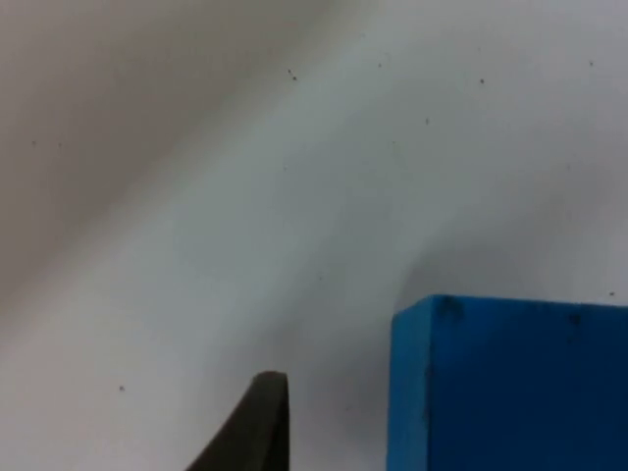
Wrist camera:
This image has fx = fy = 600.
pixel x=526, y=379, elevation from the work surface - 50 mm
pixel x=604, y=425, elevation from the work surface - 50 mm
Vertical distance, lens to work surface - 168 mm
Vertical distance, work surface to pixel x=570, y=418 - 50 mm
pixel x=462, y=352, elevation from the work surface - 50 mm
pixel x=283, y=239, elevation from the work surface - 0 mm
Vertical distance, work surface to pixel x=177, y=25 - 0 mm
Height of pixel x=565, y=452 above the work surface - 51 mm
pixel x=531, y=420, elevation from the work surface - 50 mm
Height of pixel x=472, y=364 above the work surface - 50 mm
